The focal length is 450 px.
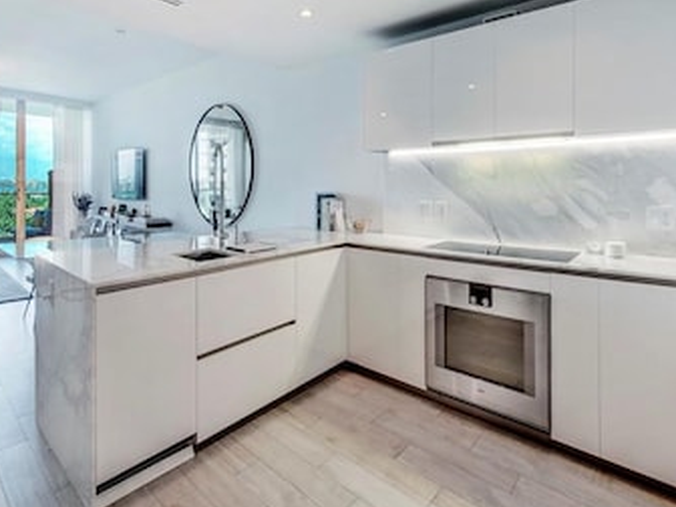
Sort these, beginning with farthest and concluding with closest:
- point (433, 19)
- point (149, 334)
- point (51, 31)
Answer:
point (51, 31) → point (433, 19) → point (149, 334)

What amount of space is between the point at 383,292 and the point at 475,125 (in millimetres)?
1121

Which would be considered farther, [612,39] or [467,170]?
[467,170]

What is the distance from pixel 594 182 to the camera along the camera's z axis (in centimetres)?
284

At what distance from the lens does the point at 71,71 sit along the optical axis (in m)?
5.24

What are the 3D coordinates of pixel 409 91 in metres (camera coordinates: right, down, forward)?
(0.41, -1.04, 3.08)

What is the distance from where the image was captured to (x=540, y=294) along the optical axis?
243cm

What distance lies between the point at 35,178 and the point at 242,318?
6.74 m

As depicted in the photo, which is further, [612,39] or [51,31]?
[51,31]

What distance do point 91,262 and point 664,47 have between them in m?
2.78

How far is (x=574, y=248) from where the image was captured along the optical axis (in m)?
2.93

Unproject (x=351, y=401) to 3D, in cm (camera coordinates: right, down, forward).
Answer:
(4, 90, 279)

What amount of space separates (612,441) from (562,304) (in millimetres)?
626

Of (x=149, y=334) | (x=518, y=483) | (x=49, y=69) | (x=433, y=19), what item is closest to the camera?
(x=149, y=334)

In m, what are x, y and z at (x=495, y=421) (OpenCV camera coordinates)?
(0.80, 0.90, 2.60)

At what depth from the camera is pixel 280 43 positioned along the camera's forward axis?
3.31 meters

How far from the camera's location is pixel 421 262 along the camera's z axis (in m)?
2.80

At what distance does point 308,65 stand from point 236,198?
4.57 ft

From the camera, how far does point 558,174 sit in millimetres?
2940

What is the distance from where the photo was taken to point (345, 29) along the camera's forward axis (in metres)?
3.14

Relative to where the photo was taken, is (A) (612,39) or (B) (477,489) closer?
(B) (477,489)

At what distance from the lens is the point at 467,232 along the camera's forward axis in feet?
10.8

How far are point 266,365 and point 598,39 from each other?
2.33 metres
